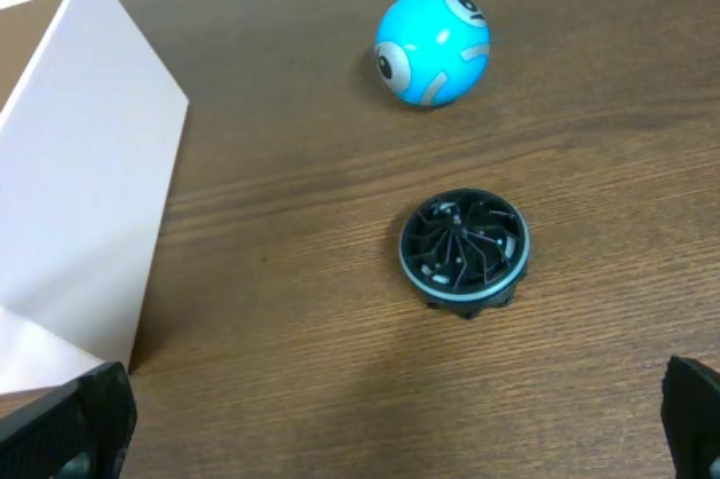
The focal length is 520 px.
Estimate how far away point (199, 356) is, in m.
0.236
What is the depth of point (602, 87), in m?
0.274
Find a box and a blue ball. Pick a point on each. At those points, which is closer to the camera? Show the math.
Box: pixel (29, 98), depth ≈ 21.9 cm
Blue ball: pixel (432, 42), depth ≈ 25.0 cm
Depths: 21.9 < 25.0
Closer: box
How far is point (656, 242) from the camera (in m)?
0.216
